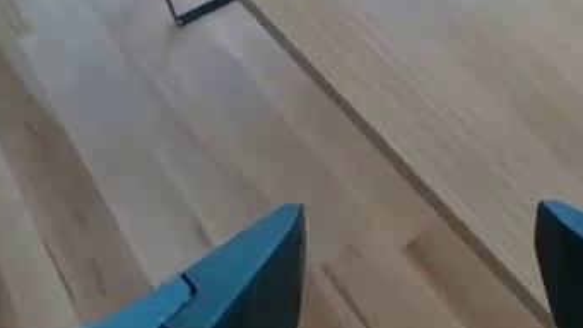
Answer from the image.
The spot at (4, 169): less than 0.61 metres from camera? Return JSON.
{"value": true}
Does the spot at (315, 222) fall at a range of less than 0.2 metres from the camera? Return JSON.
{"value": false}
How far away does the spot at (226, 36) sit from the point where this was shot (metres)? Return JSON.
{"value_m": 0.47}
